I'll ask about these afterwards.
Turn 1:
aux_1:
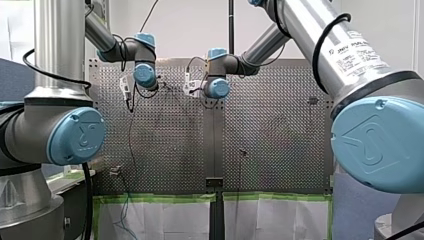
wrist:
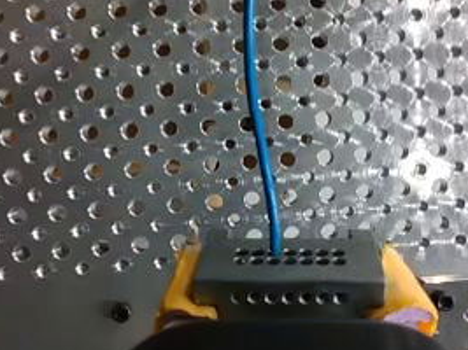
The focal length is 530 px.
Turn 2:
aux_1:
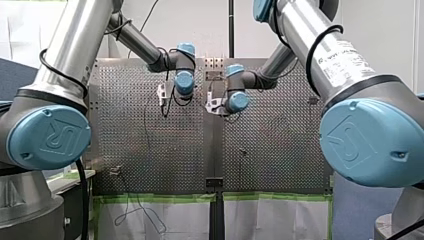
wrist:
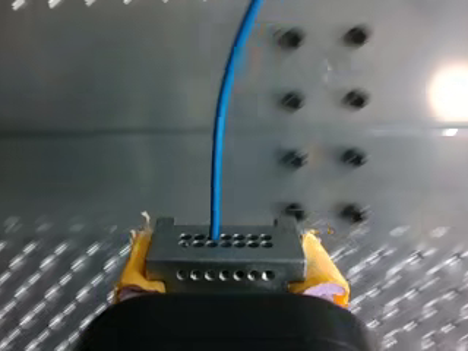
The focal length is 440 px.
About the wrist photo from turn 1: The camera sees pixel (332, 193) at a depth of 11.0 in.
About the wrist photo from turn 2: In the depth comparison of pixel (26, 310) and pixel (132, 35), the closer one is pixel (132, 35).
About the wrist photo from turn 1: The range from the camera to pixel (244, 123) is 11.0 in.
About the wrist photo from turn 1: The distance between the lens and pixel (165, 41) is 10.7 in.
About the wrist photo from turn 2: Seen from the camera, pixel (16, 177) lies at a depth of 9.9 in.
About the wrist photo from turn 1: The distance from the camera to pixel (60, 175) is 11.1 in.
